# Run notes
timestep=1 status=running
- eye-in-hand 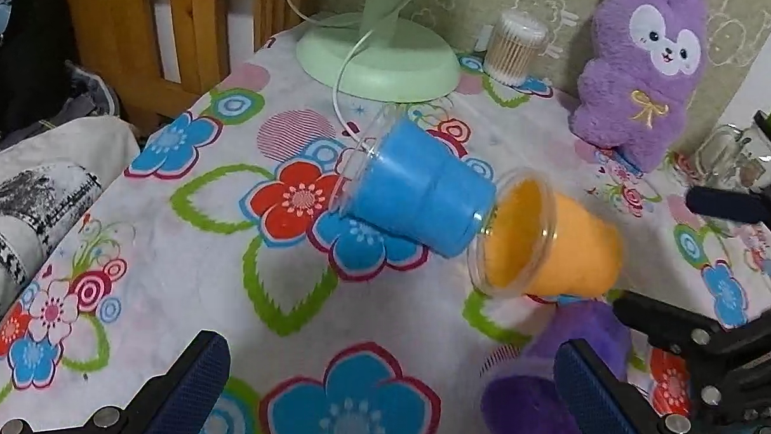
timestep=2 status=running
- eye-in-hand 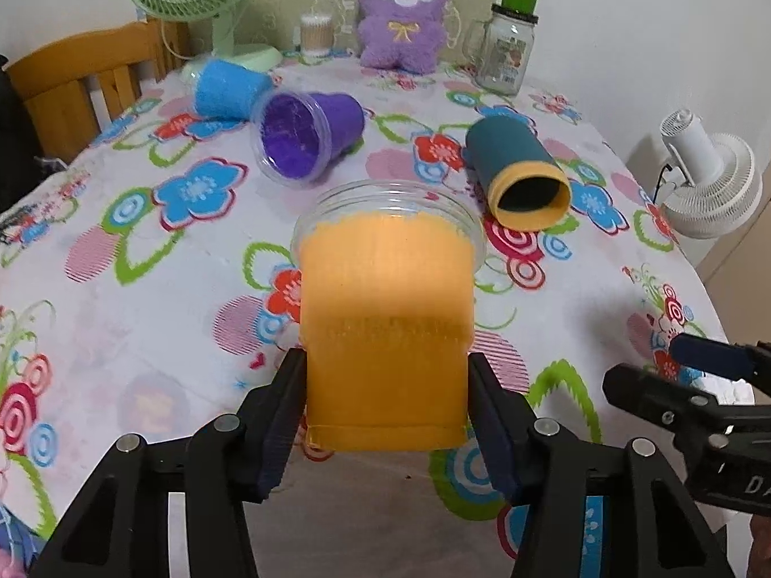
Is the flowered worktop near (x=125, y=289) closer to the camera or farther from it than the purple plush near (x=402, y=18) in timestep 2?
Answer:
closer
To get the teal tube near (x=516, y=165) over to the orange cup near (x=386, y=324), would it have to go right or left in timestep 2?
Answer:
left
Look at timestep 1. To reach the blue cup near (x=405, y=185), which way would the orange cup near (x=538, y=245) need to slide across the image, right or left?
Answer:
left
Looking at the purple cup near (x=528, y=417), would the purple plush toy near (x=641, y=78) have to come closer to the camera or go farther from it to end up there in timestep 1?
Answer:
closer
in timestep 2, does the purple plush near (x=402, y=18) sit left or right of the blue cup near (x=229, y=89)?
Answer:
right
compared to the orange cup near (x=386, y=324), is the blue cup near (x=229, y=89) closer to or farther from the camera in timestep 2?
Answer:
farther
